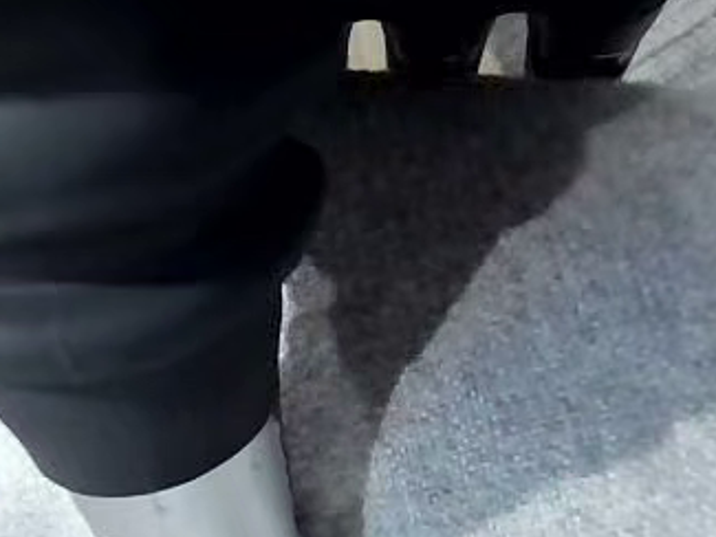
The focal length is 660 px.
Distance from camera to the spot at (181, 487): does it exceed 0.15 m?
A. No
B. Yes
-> A.
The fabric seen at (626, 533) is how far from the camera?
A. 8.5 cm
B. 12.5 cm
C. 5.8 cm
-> A.
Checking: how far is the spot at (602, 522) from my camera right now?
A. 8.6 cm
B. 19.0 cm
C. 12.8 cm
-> A.
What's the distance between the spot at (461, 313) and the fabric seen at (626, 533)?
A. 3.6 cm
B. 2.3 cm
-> A.
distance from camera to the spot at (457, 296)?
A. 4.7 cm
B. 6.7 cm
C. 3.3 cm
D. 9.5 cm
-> D.
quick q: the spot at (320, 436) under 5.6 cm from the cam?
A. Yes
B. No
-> B.
